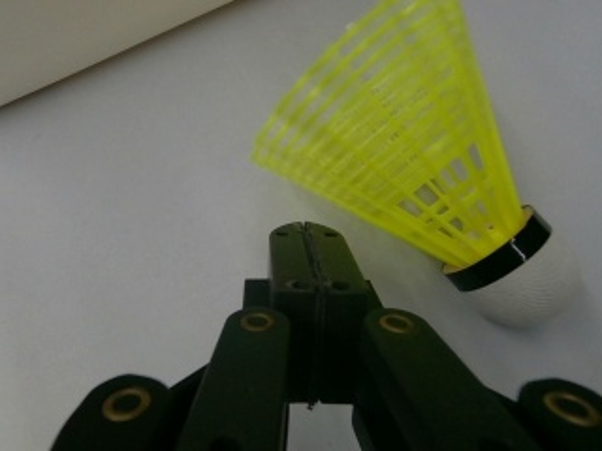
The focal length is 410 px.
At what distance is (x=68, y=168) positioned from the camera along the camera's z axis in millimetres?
145

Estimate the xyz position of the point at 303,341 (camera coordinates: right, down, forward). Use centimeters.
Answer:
(0.0, 2.1, 7.4)

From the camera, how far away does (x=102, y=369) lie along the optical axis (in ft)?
0.388

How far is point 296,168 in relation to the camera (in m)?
0.108

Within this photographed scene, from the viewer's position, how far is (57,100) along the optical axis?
15.7 centimetres

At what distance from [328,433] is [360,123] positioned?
0.076 meters

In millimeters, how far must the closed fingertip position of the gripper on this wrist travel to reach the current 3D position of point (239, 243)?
25

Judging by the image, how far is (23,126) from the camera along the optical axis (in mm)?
153

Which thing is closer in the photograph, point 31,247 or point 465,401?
point 465,401

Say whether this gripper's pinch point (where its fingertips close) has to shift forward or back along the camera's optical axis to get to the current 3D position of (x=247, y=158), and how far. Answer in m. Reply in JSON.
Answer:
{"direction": "forward", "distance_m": 0.028}

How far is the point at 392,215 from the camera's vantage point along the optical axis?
0.096 m

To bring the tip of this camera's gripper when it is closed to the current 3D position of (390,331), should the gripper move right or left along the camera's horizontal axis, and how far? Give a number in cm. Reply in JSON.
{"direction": "right", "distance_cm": 1.7}

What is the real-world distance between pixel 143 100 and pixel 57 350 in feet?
0.312

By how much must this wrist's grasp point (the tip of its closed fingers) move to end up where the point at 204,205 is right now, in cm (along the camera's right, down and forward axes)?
(-3.0, -1.3, 2.3)

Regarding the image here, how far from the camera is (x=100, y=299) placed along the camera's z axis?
126mm

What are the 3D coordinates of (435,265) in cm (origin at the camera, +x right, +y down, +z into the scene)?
(3.9, 1.2, 12.4)

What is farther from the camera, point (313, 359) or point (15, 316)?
point (15, 316)

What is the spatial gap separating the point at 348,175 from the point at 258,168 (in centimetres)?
4.8

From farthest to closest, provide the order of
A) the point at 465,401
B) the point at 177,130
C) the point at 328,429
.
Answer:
the point at 177,130, the point at 328,429, the point at 465,401

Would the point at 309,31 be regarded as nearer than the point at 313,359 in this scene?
No

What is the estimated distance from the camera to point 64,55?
5.51 inches

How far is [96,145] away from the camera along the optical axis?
0.148 meters

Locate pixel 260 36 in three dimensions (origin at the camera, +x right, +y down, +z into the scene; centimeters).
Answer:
(-1.6, -7.5, 16.0)

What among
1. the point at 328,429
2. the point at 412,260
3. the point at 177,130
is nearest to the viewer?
the point at 328,429

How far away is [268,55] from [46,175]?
96 mm

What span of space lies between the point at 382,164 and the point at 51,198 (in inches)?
4.67

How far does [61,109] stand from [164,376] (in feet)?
0.374
